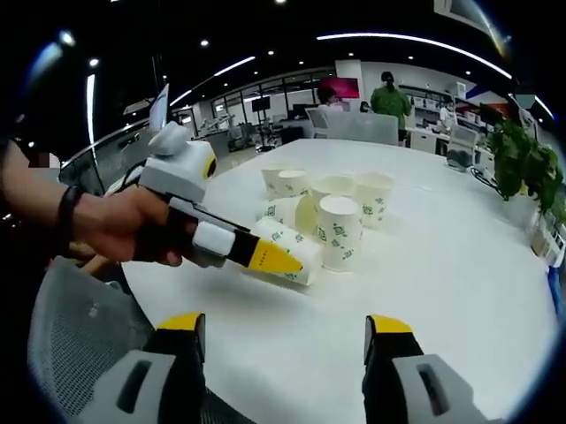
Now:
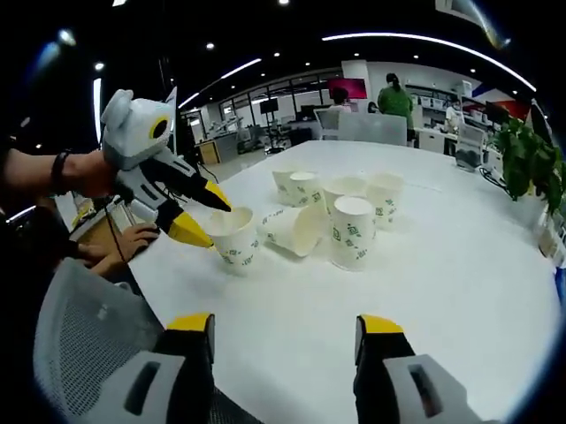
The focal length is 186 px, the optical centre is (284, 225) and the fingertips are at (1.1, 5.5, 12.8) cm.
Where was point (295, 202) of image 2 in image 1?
[283, 200]
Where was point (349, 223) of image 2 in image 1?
[335, 222]
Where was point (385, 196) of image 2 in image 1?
[374, 195]
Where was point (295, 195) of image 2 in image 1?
[283, 193]
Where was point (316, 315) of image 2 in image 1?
[304, 316]
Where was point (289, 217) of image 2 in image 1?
[276, 216]
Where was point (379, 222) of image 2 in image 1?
[368, 221]
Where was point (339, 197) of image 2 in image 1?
[325, 196]
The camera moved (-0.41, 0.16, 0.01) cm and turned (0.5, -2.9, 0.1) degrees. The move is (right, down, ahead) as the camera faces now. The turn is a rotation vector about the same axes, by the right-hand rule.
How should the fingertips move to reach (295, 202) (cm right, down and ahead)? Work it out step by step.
Same point in image 1: (283, 200)
Lens distortion: small
With the camera's turn undone = (283, 200) rotated by (-0.5, 2.9, -0.1) degrees = (292, 202)
Disparity in x = 292 - 295 = -3 px, too small to triangulate
Estimated depth ≈ 35.4 cm
Right of the camera = (x - centre x) * depth / focal length = (295 - 284) * 35.4 / 186 = 2.1 cm
Down from the camera = (y - centre y) * depth / focal length = (202 - 225) * 35.4 / 186 = -4.4 cm
Offset = (right, down, depth) - fingertips = (2.1, -4.4, 35.4) - (1.1, 5.5, 12.8) = (1.0, -9.9, 22.6) cm
Between the fingers? no
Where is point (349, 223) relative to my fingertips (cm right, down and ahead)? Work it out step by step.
Same point in image 1: (335, 222)
Lens distortion: small
With the camera's turn undone = (335, 222) rotated by (-0.5, 2.9, -0.1) degrees = (345, 223)
Disparity in x = 345 - 349 = -4 px, too small to triangulate
Estimated depth ≈ 21.1 cm
Right of the camera ≈ 7.8 cm
Down from the camera ≈ -0.3 cm
Offset = (right, down, depth) - fingertips = (7.8, -0.3, 21.1) - (1.1, 5.5, 12.8) = (6.7, -5.8, 8.3) cm
Between the fingers? no
